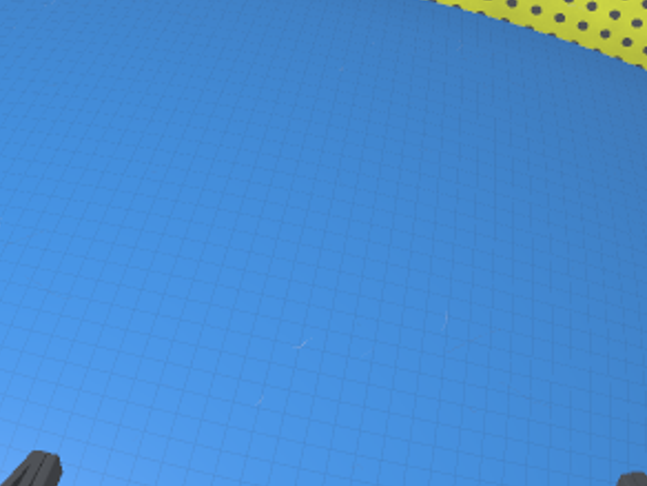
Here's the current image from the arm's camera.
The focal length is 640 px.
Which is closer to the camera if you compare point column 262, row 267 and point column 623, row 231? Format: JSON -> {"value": "point column 262, row 267"}
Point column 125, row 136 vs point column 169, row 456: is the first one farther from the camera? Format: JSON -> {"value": true}
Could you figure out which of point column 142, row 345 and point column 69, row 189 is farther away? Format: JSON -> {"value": "point column 69, row 189"}
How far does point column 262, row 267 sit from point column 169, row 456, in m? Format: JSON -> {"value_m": 0.132}
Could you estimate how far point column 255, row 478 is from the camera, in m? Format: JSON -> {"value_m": 0.316}
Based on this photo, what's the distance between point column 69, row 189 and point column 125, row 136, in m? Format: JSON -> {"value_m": 0.061}
